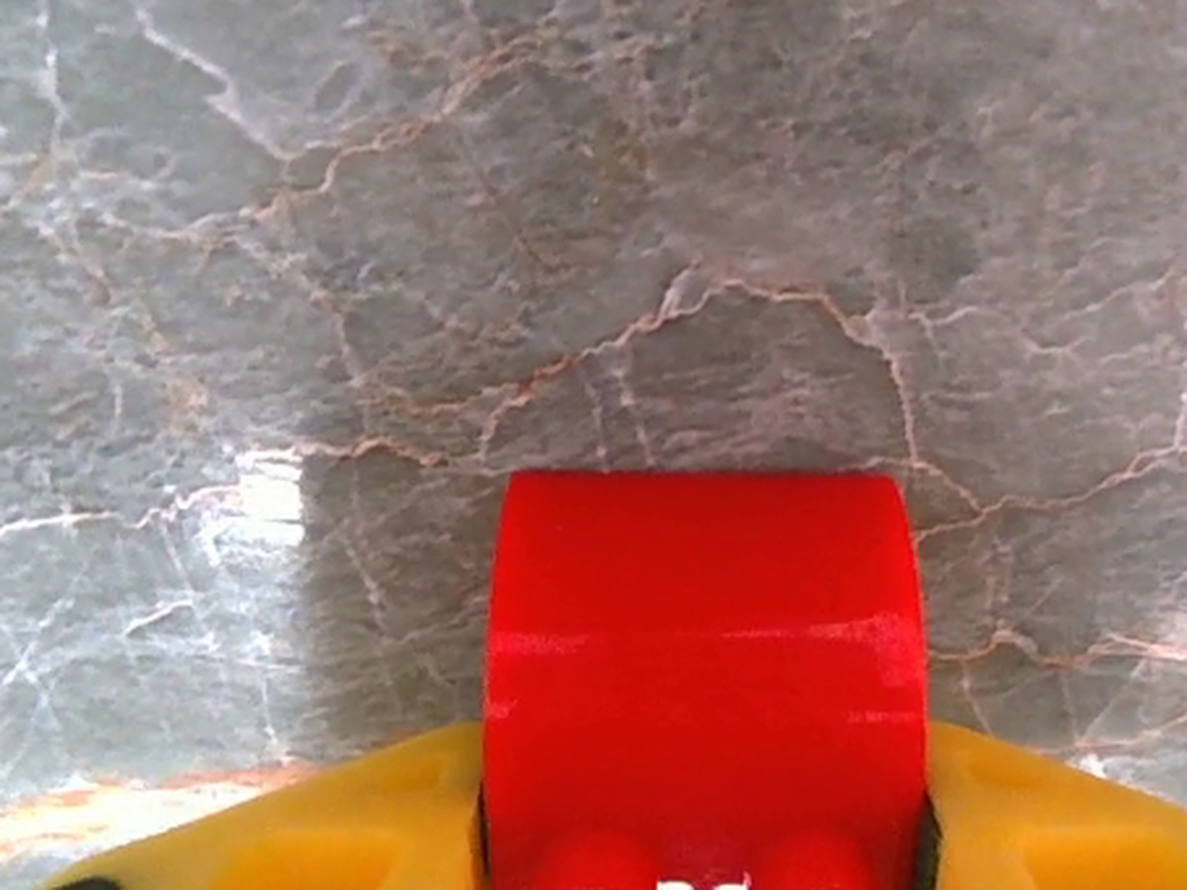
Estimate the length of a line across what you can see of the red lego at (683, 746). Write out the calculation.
Actual size: about 3.1 cm
Edges: (483, 746), (924, 746)
Apparent size = 924 - 483 = 441 px
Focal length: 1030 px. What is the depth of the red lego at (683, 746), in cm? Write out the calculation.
Distance = focal length * actual size / apparent size = 1030 * 3.1 / 441 = 7.2 cm
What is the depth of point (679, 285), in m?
0.079
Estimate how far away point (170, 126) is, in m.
0.073
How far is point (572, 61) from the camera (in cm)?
7.3
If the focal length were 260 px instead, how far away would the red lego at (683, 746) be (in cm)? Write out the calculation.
Distance = focal length * actual size / apparent size = 260 * 3.1 / 441 = 1.8 cm
